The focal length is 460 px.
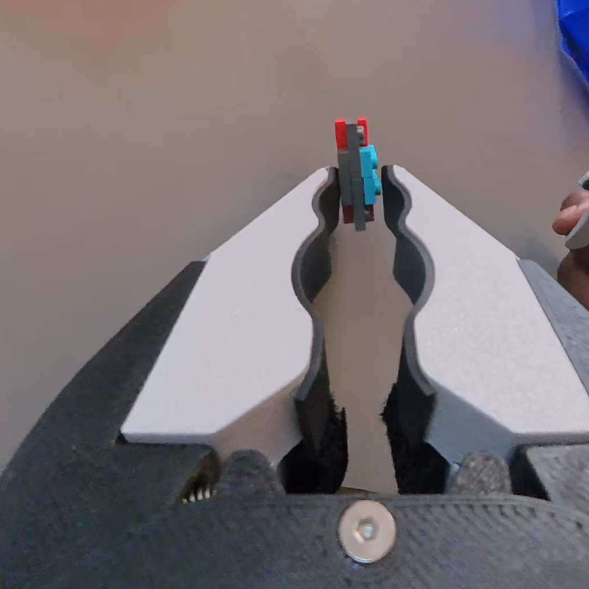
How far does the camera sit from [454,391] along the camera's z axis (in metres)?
0.069

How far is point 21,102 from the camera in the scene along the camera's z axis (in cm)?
10.3

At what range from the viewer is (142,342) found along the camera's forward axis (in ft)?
0.278

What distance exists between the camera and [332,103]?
0.527 feet

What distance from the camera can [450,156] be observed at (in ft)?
0.689

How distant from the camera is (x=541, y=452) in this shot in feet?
0.202

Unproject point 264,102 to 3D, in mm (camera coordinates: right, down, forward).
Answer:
(-9, -62, 142)

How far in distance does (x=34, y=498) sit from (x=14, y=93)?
3.18 inches

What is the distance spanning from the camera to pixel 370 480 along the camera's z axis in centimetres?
16.8

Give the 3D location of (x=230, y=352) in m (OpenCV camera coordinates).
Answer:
(-0.009, 0.009, 0.081)

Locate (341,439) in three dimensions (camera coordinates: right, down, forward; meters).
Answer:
(0.017, 0.045, 0.158)

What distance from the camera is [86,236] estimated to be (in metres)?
0.112

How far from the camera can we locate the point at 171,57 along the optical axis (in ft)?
0.404

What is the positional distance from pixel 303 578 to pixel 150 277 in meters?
0.084
